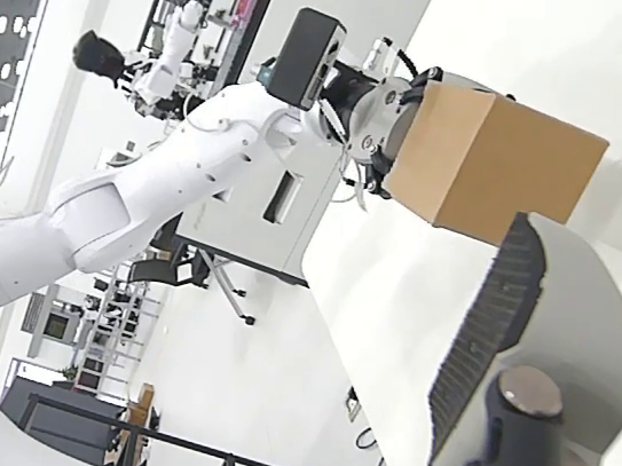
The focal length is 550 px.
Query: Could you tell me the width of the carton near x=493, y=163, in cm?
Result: 8.1
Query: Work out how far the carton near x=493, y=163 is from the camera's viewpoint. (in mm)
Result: 311
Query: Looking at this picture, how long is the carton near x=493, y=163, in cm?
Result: 11.5
